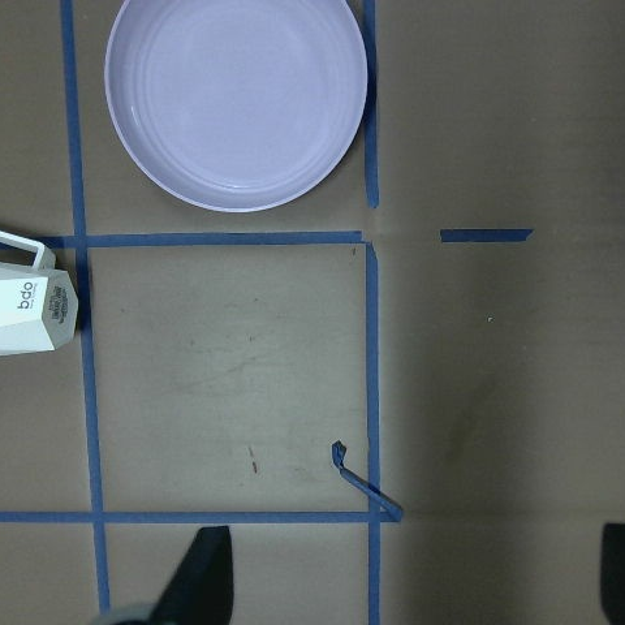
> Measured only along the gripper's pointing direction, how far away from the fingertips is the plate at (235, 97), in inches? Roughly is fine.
The plate at (235, 97): 13 in.
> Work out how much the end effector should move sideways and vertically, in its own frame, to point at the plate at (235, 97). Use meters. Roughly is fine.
Shift 0.12 m left and 0.19 m up.
